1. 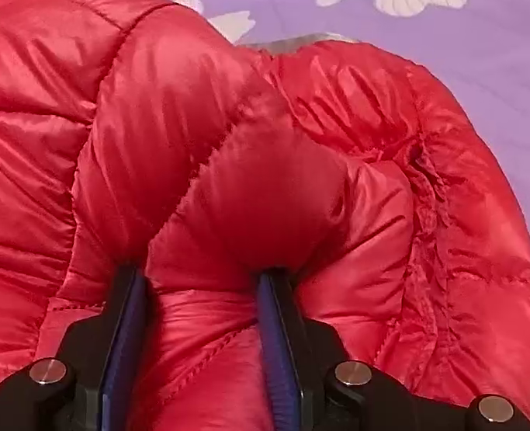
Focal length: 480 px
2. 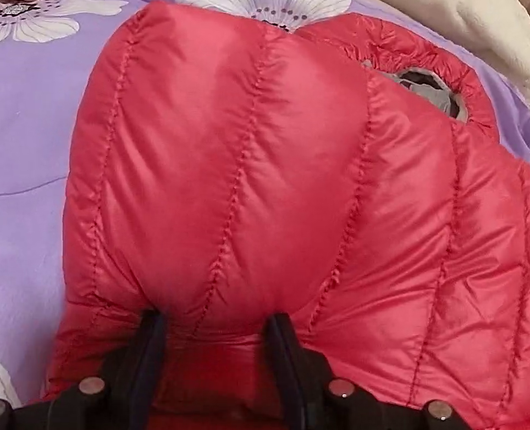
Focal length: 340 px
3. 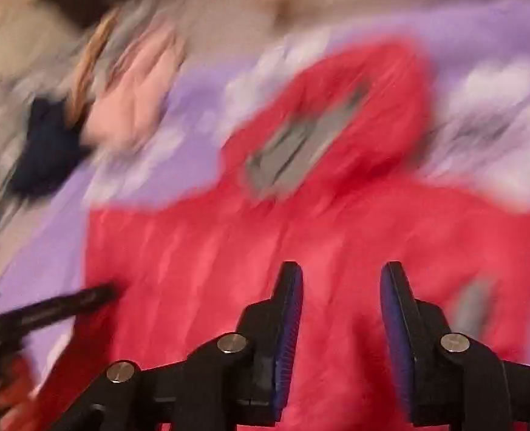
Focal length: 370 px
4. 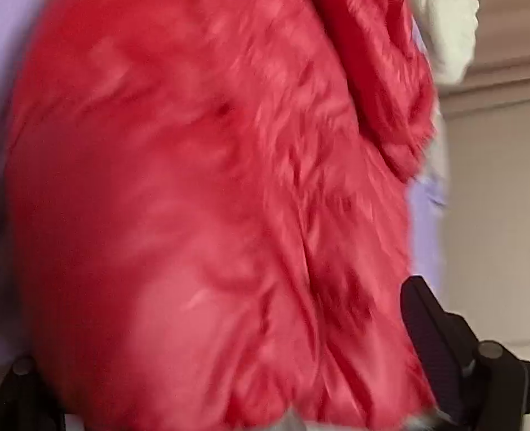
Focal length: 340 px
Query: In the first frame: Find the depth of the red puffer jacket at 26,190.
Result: Roughly 10.2 cm.
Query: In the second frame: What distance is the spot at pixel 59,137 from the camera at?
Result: It's roughly 15.1 cm from the lens.
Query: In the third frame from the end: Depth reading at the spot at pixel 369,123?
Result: 10.8 cm from the camera.
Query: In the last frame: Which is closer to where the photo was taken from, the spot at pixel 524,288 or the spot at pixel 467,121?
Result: The spot at pixel 524,288 is closer.
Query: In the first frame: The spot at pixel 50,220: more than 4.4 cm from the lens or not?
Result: Yes
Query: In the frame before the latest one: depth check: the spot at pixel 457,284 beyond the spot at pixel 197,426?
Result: Yes
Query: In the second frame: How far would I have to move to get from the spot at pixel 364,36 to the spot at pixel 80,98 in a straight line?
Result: About 27.6 cm, straight-line.
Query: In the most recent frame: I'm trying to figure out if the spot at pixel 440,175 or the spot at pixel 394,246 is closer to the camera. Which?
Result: It's the spot at pixel 394,246.
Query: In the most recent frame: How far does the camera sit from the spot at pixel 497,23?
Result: The camera is 110.2 cm from the spot at pixel 497,23.
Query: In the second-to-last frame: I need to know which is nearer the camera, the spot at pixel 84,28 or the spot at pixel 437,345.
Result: It's the spot at pixel 437,345.
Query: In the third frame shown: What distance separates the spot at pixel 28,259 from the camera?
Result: Maybe 56.2 cm.
